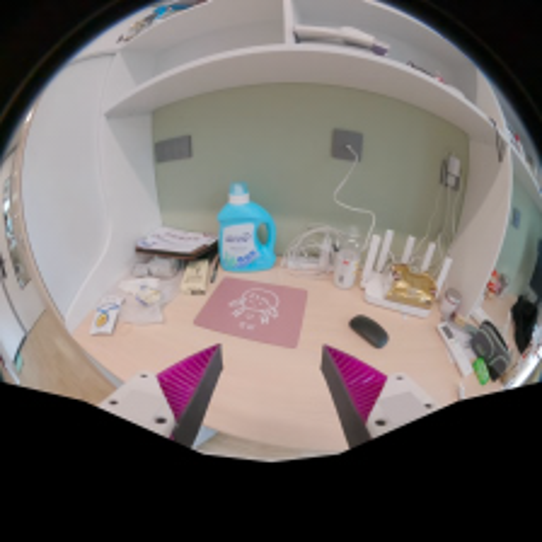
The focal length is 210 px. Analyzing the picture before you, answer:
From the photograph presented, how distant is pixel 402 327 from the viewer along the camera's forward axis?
474 millimetres

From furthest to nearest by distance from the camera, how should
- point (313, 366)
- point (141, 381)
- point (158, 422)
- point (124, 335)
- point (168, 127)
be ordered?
point (168, 127) > point (124, 335) > point (313, 366) > point (141, 381) > point (158, 422)

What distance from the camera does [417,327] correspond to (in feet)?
1.530

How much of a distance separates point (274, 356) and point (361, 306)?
0.953 feet

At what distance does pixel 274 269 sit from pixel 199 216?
1.158ft

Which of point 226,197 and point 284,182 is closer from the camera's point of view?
point 284,182

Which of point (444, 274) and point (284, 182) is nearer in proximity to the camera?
point (444, 274)

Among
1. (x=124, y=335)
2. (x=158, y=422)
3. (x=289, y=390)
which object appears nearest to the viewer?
(x=158, y=422)

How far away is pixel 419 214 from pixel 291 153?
1.509 feet

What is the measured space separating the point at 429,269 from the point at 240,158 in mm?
776

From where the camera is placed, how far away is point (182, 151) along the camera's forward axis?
621 mm

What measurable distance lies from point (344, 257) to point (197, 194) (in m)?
0.552

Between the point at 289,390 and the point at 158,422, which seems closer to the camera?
the point at 158,422

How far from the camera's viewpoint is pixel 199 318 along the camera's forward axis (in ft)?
1.672

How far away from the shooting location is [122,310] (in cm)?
49.2

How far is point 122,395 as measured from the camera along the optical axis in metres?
0.068

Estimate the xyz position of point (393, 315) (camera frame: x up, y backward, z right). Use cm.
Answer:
(-12.7, -51.3, 34.0)

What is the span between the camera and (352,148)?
19.95 inches

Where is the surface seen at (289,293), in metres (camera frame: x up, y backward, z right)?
(-0.067, -0.596, 0.050)

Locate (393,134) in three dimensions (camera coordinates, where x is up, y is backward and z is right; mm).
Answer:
(403, -447, 361)

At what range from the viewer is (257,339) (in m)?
0.460

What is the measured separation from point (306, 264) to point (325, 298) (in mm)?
145

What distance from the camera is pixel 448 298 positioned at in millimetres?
468
